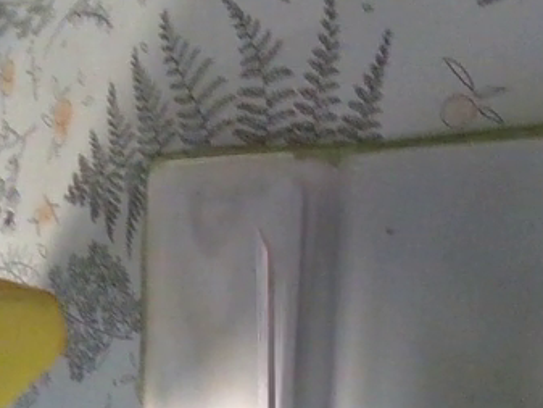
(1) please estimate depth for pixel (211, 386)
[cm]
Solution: Somewhere near 18.4 cm.
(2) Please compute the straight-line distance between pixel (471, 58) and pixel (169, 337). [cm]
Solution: They're about 12.0 cm apart.
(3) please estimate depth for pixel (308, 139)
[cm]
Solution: Roughly 18.4 cm from the viewpoint.
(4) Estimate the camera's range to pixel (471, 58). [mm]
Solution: Pixel (471, 58) sits about 153 mm away.
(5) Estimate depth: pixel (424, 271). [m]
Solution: Estimated at 0.142 m.
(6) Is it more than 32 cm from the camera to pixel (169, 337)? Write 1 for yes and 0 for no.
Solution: 0
